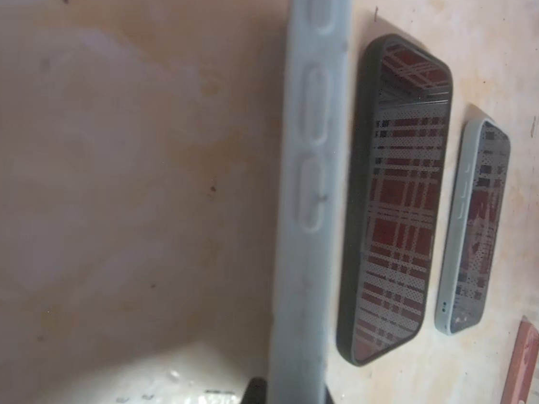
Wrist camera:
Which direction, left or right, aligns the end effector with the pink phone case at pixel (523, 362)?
right

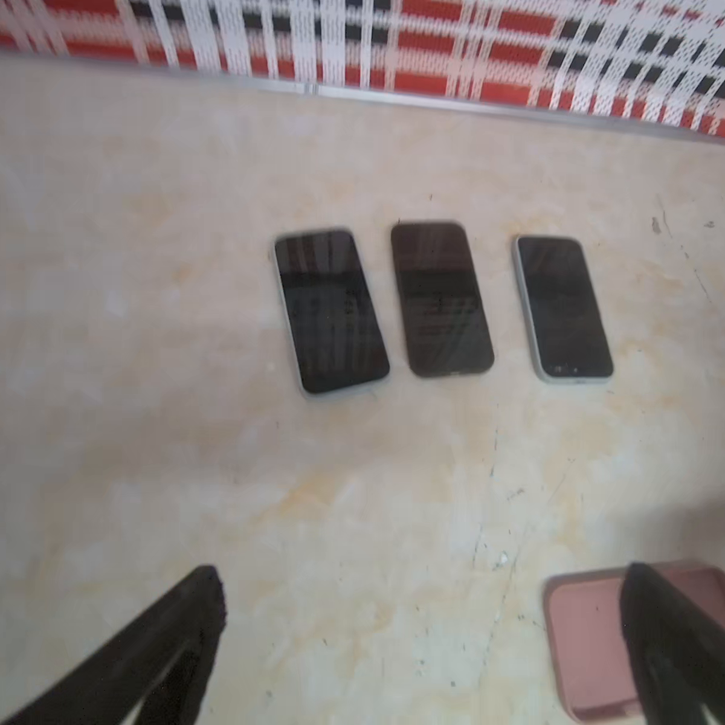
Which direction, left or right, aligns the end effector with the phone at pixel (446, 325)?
right

